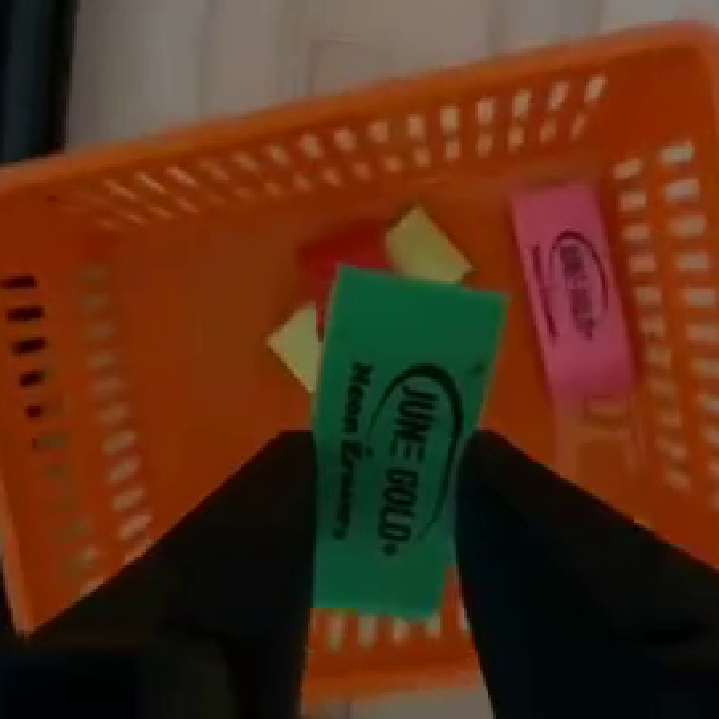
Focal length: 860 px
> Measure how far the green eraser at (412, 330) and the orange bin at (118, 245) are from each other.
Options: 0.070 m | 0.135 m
0.135 m
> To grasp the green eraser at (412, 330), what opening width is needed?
0.017 m
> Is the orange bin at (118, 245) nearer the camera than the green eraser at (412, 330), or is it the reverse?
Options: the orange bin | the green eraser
the green eraser
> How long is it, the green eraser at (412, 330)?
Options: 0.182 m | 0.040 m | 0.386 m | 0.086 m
0.040 m
